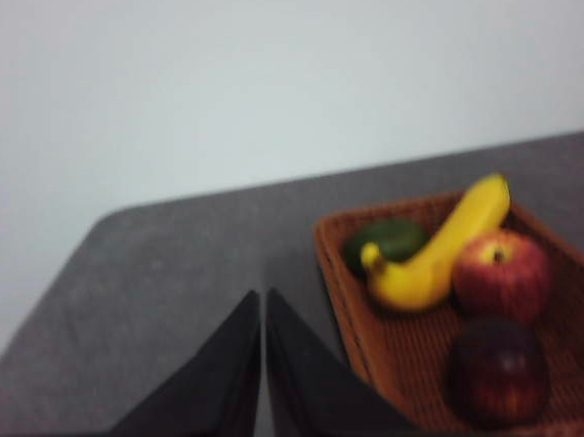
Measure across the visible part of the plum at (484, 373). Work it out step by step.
Real size ≈ 6.2 cm
Opposite edges: (444, 373), (548, 373)
Apparent size = 548 - 444 = 104 px
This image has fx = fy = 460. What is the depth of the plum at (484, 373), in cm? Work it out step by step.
Distance = focal length · real size / apparent size = 460 · 6.2 / 104 = 27.4 cm
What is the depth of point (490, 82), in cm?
73.0
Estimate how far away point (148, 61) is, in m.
0.680
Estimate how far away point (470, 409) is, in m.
0.283
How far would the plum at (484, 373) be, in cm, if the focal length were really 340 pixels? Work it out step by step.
Distance = focal length · real size / apparent size = 340 · 6.2 / 104 = 20.3 cm
